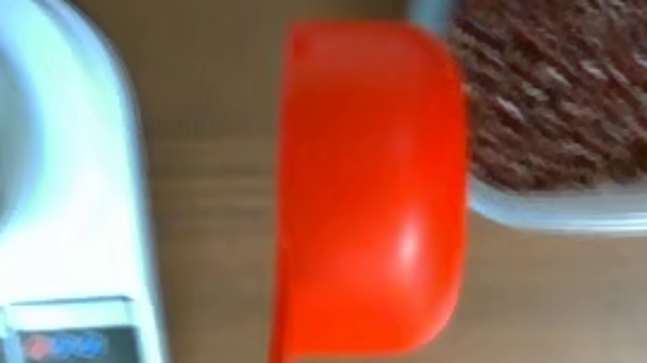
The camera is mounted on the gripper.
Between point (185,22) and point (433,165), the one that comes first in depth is point (433,165).
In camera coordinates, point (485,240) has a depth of 367 millimeters.
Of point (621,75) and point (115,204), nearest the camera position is point (621,75).
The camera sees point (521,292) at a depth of 366 millimeters.
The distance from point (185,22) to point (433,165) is 293 millimeters.
